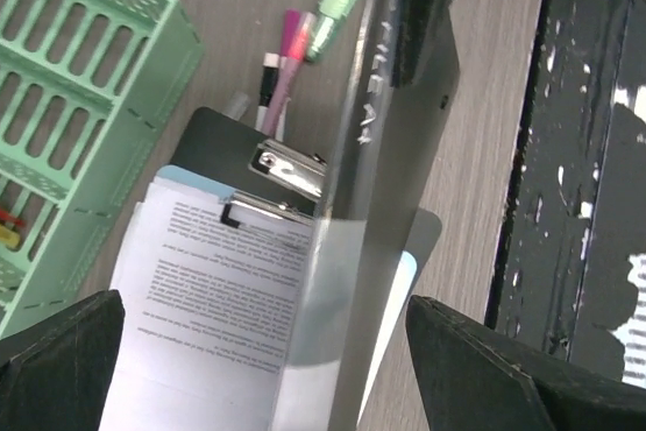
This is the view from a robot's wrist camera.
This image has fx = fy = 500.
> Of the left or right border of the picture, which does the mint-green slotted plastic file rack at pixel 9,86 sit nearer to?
left
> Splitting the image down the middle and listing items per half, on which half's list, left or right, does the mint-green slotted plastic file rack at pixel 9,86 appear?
left
